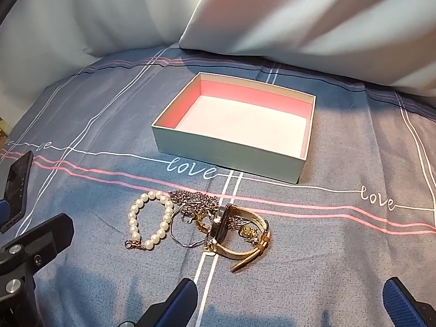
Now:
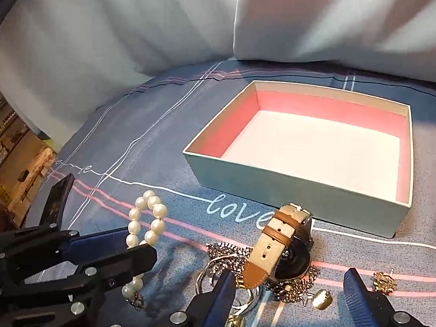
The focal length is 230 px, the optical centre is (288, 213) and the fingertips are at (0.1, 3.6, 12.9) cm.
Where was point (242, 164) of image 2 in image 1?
[196, 134]
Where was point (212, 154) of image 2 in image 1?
[171, 127]
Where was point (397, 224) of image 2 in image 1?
[299, 173]
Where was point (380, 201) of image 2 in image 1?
[286, 156]
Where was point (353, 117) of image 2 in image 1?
[272, 103]
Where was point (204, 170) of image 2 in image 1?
[166, 139]
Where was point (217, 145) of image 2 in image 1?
[172, 121]
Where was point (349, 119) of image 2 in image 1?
[269, 104]
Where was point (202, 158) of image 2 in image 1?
[165, 130]
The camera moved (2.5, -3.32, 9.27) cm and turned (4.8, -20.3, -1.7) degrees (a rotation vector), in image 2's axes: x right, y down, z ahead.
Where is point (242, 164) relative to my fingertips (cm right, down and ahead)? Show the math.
Same point in image 1: (196, 134)
Lens distortion: too large to triangulate
Estimated depth ≈ 17.7 cm
Right of the camera ≈ -3.7 cm
Down from the camera ≈ -3.8 cm
Offset = (right, down, depth) - fingertips = (-3.7, -3.8, 17.7) - (0.1, 3.6, 12.9) = (-3.8, -7.4, 4.8) cm
Is that point where the fingertips would close? no
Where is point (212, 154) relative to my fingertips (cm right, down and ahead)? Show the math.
Same point in image 1: (171, 127)
Lens distortion: too large to triangulate
Estimated depth ≈ 23.6 cm
Right of the camera ≈ -8.3 cm
Down from the camera ≈ -6.4 cm
Offset = (right, down, depth) - fingertips = (-8.3, -6.4, 23.6) - (0.1, 3.6, 12.9) = (-8.4, -10.0, 10.7) cm
Is that point where the fingertips would close? no
